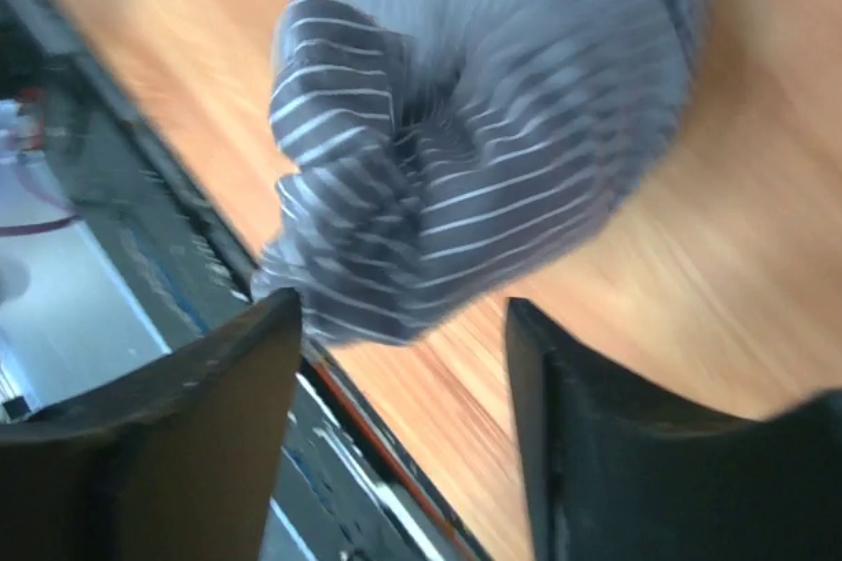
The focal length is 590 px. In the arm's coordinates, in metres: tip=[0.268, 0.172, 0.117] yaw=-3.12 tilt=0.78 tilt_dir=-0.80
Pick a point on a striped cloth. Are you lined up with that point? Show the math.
Striped cloth: at (484, 65)
Going straight down, the gripper lands at: (416, 294)
Gap right in the image ≈ -0.005 m (measured in the arm's xy plane; from this camera angle, the point appears right of the landing spot)
Gap up in the image ≈ 0.056 m
Image right, in the arm's axes = (cos(yaw), sin(yaw)) = (cos(-3.12), sin(-3.12)) = (-1.000, -0.022)
Image up, in the arm's axes = (-sin(yaw), cos(yaw)) = (0.022, -1.000)
Move = gap right · image right + gap up · image up = -0.005 · (-1.000, -0.022) + 0.056 · (0.022, -1.000) = (0.006, -0.056) m
Target = tip + move = (0.268, 0.172) + (0.006, -0.056) = (0.274, 0.116) m
Length of the move = √(0.006² + (-0.056)²) = 0.056 m
Lined up (within 0.02 m)? 0.056 ≥ 0.02, so no
